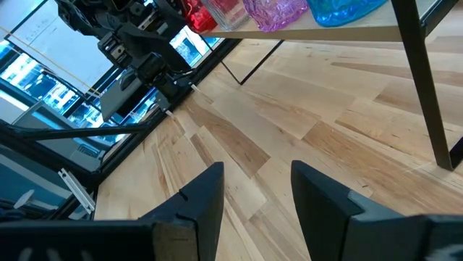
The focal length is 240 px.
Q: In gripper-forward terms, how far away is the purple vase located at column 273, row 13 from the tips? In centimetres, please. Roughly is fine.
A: 15cm.
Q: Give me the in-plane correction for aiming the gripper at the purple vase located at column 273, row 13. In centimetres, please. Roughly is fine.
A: Right by 2cm, then up by 8cm.
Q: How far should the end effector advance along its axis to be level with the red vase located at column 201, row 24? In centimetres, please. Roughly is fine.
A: 34cm.
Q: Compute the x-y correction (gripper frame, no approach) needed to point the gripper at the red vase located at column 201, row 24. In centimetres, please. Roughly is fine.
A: Left by 7cm, then up by 9cm.
